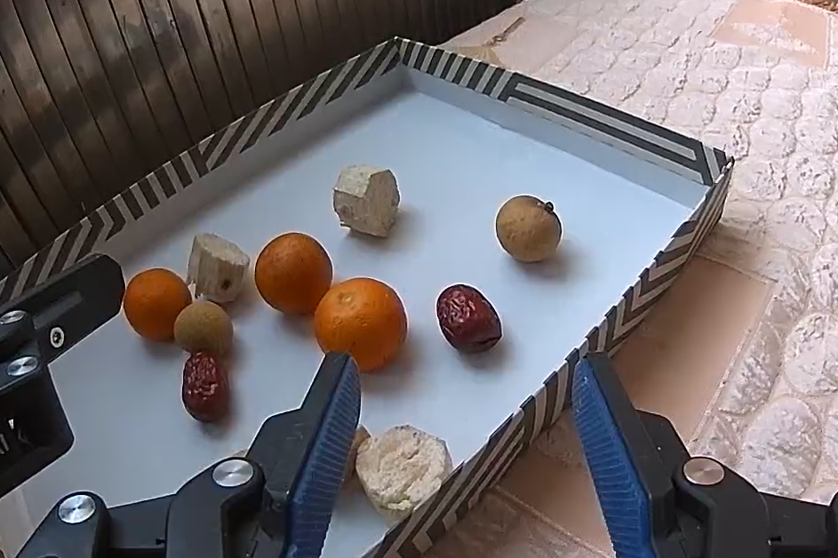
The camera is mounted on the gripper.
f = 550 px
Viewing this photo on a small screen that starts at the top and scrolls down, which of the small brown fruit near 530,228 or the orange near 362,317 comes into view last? The orange
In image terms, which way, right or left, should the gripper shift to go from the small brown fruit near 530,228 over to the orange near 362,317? Left
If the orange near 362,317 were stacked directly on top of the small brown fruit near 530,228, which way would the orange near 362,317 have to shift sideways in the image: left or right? Right
